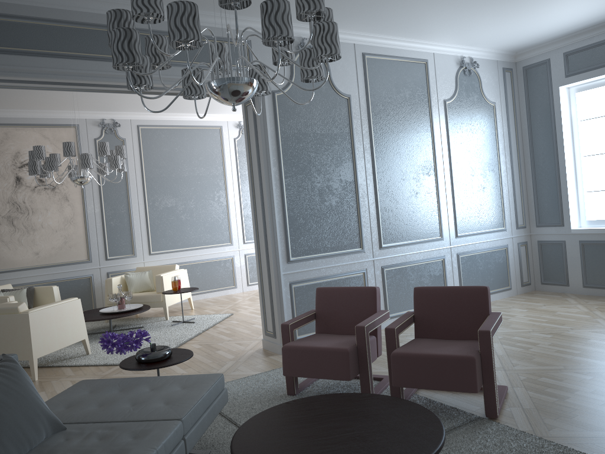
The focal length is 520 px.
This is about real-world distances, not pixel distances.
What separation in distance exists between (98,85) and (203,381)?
2.29 m

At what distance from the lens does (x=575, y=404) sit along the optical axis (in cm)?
281

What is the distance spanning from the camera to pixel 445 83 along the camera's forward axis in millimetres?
5448

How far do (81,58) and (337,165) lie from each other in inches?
87.5

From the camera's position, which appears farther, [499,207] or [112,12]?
[499,207]

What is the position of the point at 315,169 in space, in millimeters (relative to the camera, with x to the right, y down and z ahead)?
(116, -422, 4557)

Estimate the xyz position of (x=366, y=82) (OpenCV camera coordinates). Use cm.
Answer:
(60, -126, 488)

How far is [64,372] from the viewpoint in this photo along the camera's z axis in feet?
14.4

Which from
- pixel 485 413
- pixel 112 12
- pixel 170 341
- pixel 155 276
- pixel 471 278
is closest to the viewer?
pixel 112 12

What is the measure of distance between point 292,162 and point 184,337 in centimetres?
215

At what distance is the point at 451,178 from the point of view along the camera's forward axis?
214 inches

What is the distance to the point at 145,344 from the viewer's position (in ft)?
16.7

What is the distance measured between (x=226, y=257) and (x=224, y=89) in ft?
19.5

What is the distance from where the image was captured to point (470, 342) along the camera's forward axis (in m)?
2.94

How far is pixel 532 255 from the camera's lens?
611 cm

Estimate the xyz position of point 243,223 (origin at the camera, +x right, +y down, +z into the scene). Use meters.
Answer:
(-0.92, 0.08, 8.16)

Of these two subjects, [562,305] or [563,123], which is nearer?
[562,305]

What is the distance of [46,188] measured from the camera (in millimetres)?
6736

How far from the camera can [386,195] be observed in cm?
496

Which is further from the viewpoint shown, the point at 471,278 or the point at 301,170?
the point at 471,278

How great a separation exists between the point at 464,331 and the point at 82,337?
3477 mm

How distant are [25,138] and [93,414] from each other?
541cm

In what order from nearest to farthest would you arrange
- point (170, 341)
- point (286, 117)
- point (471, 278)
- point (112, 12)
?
point (112, 12), point (286, 117), point (170, 341), point (471, 278)
